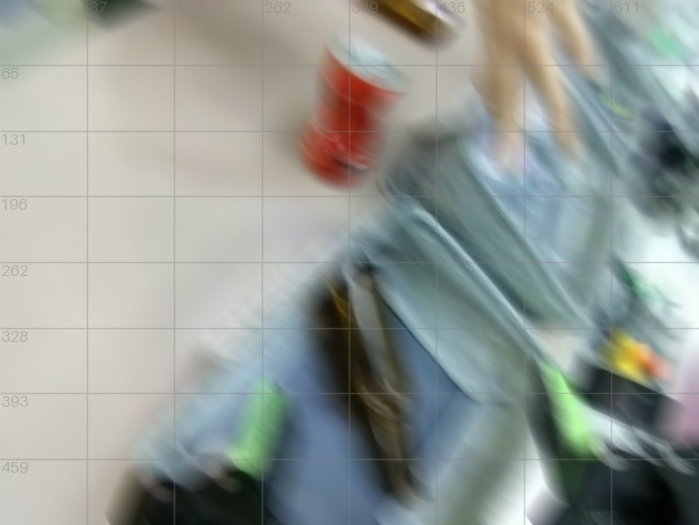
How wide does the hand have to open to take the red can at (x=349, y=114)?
0.043 m.
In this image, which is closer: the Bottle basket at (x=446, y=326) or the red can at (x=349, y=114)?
The red can.
